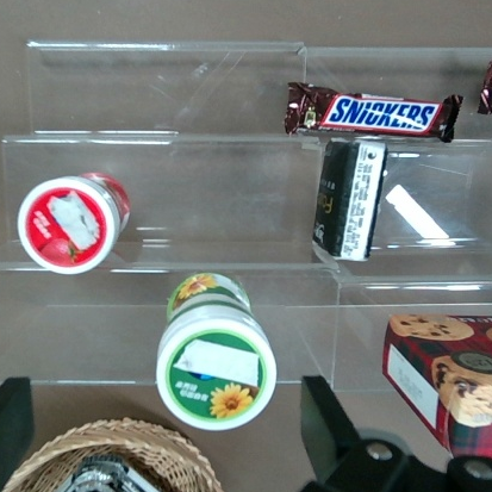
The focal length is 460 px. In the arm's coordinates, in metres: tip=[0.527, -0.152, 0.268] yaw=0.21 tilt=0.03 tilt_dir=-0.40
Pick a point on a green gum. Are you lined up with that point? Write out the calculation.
Green gum: at (216, 363)
Spot straight below the gripper: (173, 323)
Offset right in the picture ~ 0.019 m
Offset up in the picture ~ -0.017 m
Picture right, in the arm's axes = (cos(yaw), sin(yaw)) = (cos(0.21), sin(0.21)) = (0.978, 0.208)
Picture up, in the arm's axes = (-sin(yaw), cos(yaw)) = (-0.208, 0.978)
Move = offset right * picture right + offset up * picture up = 0.019 * (0.978, 0.208) + (-0.017) * (-0.208, 0.978) = (0.022, -0.013) m
New position = tip + move = (0.527, -0.152) + (0.022, -0.013) = (0.549, -0.165) m
Distance to move = sqrt(0.022**2 + (-0.013)**2) = 0.026 m
Lined up (within 0.02 m)? 0.026 >= 0.02, so no
